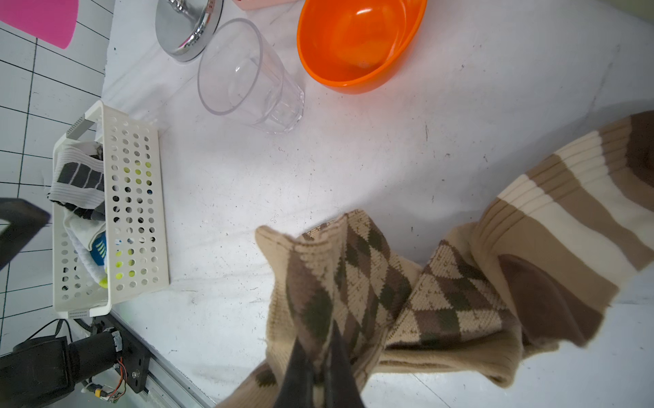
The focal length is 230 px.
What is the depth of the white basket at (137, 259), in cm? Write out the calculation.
Real span ≈ 27.7 cm
Opposite edges: (109, 107), (111, 308)
Apparent span = sqrt((111 - 109)^2 + (308 - 107)^2) = 201 px
Distance from the camera = focal length * real span / apparent span = 230 * 27.7 / 201 = 31.7 cm
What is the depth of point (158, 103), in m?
0.422
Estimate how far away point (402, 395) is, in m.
0.210
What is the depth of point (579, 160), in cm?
15.6
